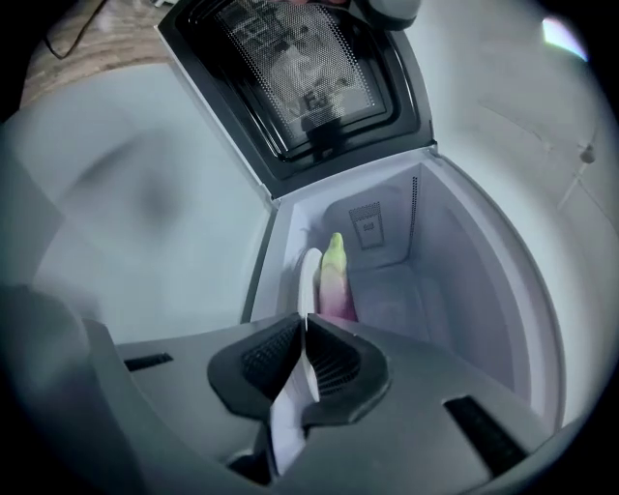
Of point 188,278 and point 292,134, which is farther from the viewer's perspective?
point 292,134

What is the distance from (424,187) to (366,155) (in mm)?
86

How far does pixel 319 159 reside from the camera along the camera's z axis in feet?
0.56

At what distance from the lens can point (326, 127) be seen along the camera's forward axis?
0.494 feet

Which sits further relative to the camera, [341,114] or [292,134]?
[292,134]

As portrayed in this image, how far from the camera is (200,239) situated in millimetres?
122

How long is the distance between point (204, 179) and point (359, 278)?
38.5cm

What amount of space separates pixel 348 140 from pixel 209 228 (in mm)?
186

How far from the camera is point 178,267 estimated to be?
0.320 feet

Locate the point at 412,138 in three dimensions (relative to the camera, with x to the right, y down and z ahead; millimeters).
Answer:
(125, -124, 128)

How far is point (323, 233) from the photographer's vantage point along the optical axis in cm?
26.2

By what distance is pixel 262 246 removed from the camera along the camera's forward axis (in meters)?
0.20

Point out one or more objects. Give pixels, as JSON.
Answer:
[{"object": "plate", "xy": [308, 276]}]

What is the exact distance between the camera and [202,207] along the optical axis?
0.13m

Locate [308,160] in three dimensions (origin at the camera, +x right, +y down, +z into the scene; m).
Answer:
(0.002, -0.108, 0.177)

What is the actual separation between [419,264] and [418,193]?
0.17m

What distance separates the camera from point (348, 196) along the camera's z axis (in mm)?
194
